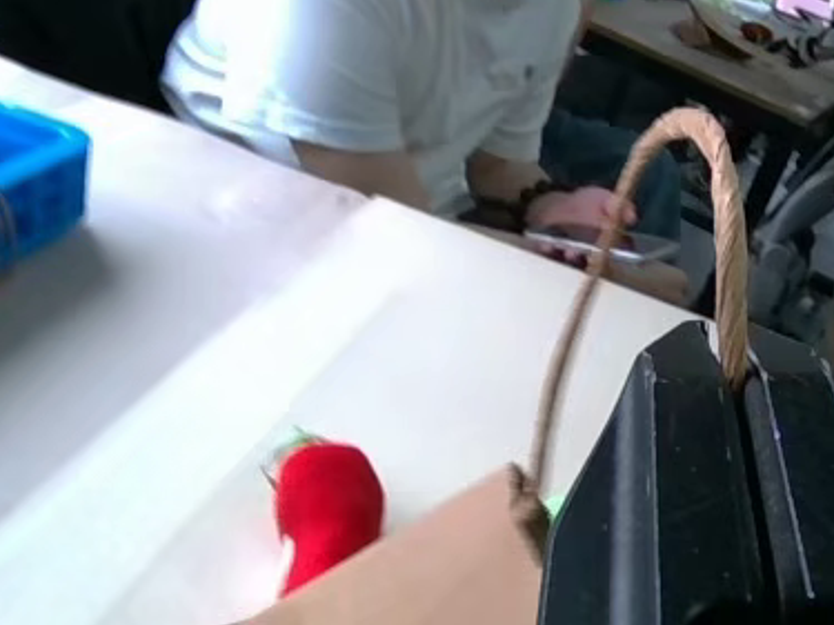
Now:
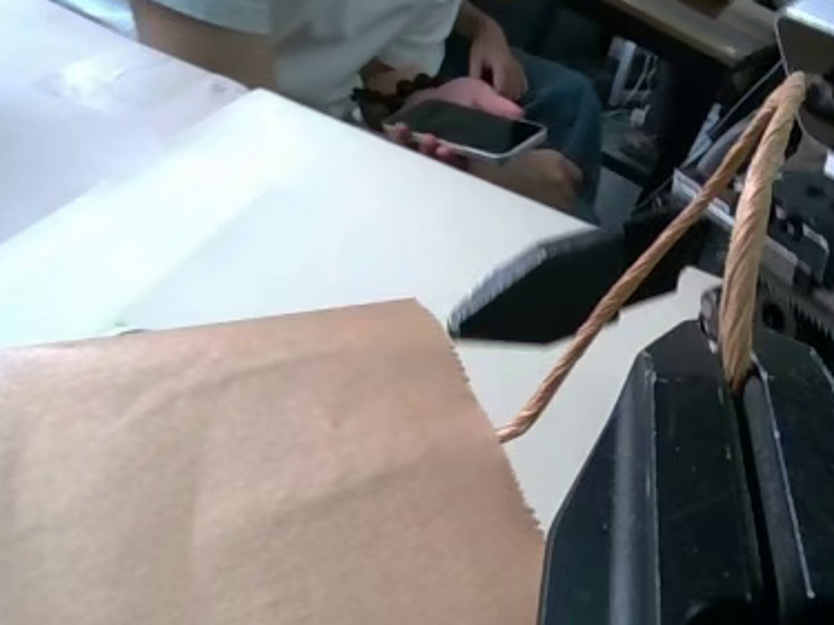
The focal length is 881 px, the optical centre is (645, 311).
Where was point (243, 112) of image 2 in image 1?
[366, 220]
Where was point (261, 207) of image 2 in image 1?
[387, 310]
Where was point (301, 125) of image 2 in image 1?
[415, 227]
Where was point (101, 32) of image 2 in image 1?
[244, 154]
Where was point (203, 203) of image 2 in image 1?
[340, 309]
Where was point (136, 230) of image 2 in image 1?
[288, 338]
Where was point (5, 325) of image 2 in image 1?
[196, 430]
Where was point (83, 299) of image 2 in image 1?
[252, 403]
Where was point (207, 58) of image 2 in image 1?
[330, 166]
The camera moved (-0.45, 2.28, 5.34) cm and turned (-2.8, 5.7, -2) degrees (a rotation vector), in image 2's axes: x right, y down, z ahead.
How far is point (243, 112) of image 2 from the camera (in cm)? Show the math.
Match in image 1: (366, 220)
Lens distortion: small
Corrected for the turn = (366, 220) rotated by (2.8, -5.7, 2) degrees = (268, 160)
Parallax in y = 160 - 112 = 48 px
Pixels from centre = 160 - 311 = -151 px
Depth = (focal length × move down - pixels from centre × move ahead) / parallax = (881 × 2.28 - (-151) × 5.34) / 48 = (2008.68 - (-806.34)) / 48 = 2815.02 / 48 = 58.6 cm
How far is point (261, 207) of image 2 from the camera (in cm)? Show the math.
Match in image 1: (387, 310)
Lens distortion: small
Corrected for the turn = (387, 310) rotated by (2.8, -5.7, 2) degrees = (289, 255)
Parallax in y = 255 - 207 = 48 px
Pixels from centre = 255 - 311 = -56 px
Depth = (focal length × move down - pixels from centre × move ahead) / parallax = (881 × 2.28 - (-56) × 5.34) / 48 = (2008.68 - (-299.04)) / 48 = 2307.72 / 48 = 48.1 cm
